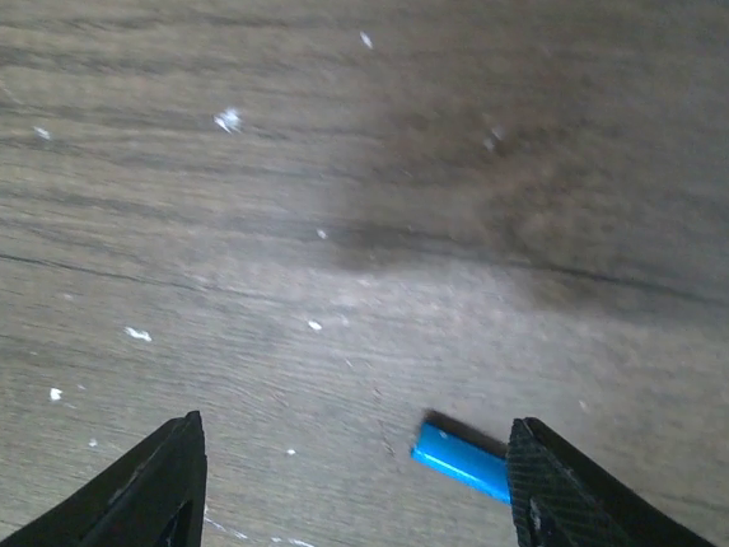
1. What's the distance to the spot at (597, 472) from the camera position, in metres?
~0.069 metres
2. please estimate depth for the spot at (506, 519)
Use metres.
~0.149 metres
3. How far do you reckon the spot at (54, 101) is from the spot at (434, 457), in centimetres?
~14.0 centimetres
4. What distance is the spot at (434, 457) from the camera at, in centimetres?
~13.5 centimetres
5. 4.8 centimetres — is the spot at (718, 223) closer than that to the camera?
no
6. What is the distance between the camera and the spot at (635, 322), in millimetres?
~115 millimetres
